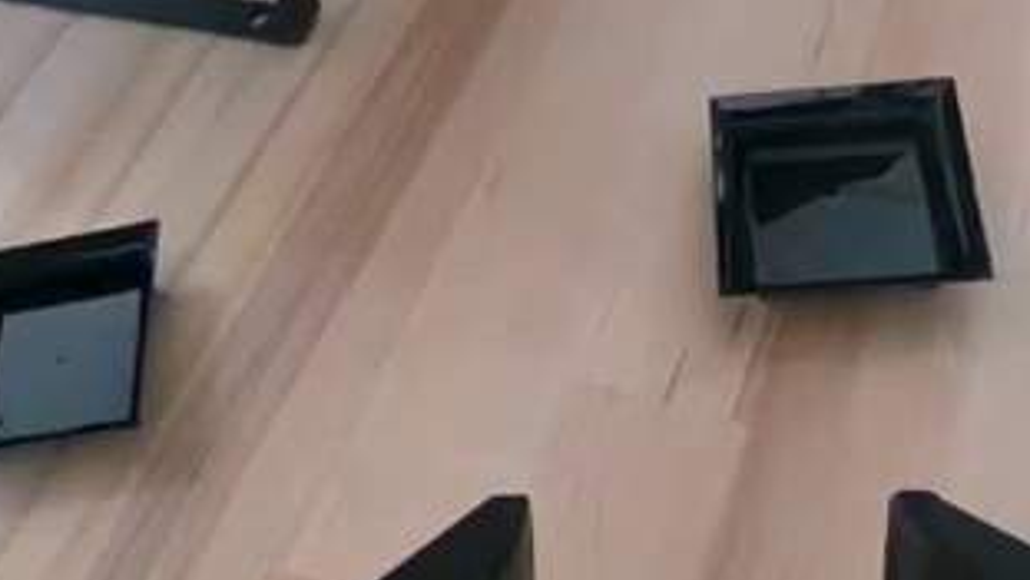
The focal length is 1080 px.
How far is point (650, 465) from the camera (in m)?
0.248
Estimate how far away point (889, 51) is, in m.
0.301
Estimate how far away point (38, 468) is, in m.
0.270
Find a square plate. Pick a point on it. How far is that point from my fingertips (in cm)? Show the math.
Where the fingertips would meet: at (720, 554), depth ≈ 11.0 cm
Square plate: at (846, 170), depth ≈ 27.6 cm
Ahead = object depth - fingertip depth = 27.6 - 11.0 = 16.6 cm
Right of the fingertips ≈ 4.8 cm
Down from the fingertips ≈ -6.9 cm
Distance = sqrt(ahead^2 + right^2 + down^2) = sqrt(16.6^2 + 4.8^2 + (-6.9)^2) = 18.6 cm
